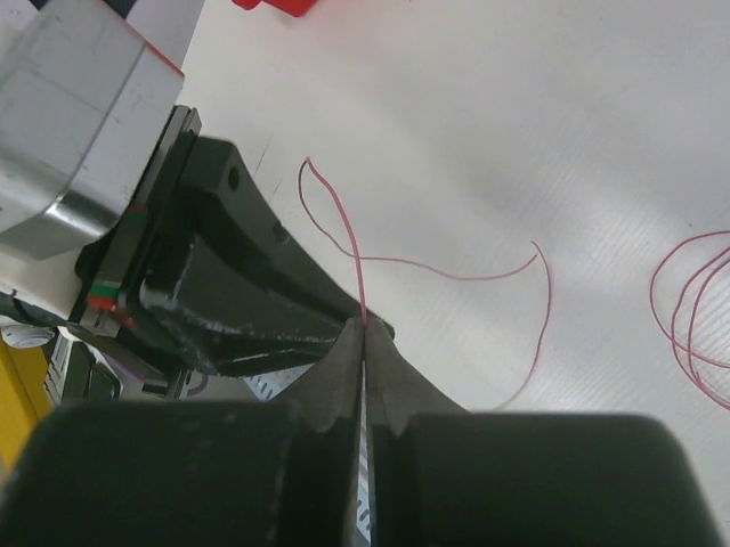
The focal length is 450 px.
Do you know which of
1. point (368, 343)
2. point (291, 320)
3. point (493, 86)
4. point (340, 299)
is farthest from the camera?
point (493, 86)

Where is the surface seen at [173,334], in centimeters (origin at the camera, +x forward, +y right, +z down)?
(14.9, -6.5, 1.8)

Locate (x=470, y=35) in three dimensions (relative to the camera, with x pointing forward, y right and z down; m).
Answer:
(0.363, 0.086, -0.200)

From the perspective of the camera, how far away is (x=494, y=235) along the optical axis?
1.173ft

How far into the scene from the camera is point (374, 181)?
0.421 m

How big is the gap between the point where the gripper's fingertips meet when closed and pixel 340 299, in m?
0.046

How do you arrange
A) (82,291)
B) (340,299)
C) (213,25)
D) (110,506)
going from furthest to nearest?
(213,25), (340,299), (82,291), (110,506)

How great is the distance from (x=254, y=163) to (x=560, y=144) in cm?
33.3

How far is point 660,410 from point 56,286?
0.347 m

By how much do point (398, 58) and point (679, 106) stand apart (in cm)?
22.7

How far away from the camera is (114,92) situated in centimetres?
8.8

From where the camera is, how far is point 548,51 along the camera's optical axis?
1.082 ft

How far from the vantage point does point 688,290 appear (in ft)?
0.938

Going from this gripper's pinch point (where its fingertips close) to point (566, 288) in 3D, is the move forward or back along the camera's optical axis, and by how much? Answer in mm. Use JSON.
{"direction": "forward", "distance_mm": 179}

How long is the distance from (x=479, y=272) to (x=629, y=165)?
130mm

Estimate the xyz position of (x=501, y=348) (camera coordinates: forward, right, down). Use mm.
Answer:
(358, 109, 55)

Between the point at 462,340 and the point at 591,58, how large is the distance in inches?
9.12

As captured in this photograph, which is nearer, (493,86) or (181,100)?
(493,86)

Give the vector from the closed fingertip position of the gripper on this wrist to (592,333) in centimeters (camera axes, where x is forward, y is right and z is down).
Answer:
(17.0, 16.5, 2.1)

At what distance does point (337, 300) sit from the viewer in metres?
0.191

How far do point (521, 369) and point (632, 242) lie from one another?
4.84 inches

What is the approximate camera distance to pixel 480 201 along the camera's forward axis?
36.3 cm

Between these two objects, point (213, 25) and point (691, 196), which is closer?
point (691, 196)

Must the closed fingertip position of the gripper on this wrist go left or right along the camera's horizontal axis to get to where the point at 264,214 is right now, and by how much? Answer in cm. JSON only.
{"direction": "left", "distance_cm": 3.6}

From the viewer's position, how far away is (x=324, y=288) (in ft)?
0.613

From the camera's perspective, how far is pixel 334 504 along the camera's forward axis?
0.198 ft

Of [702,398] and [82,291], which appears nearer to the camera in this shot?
[82,291]
